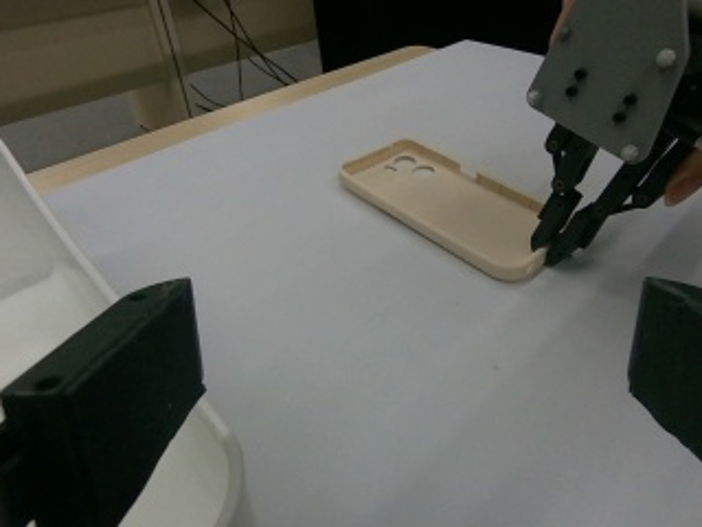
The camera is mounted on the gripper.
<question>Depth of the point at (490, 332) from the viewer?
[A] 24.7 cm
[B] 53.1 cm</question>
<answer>A</answer>
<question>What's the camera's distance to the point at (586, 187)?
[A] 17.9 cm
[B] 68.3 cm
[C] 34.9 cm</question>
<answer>C</answer>
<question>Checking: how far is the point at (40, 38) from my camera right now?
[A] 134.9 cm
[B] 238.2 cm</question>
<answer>A</answer>
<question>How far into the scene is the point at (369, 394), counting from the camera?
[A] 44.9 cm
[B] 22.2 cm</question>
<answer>B</answer>
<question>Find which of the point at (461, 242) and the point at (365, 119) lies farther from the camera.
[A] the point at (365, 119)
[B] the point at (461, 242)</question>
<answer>A</answer>
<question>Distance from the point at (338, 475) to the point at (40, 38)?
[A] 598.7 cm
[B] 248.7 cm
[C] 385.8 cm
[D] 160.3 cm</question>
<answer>D</answer>
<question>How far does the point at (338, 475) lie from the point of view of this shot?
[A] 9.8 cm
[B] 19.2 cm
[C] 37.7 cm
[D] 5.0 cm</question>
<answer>B</answer>
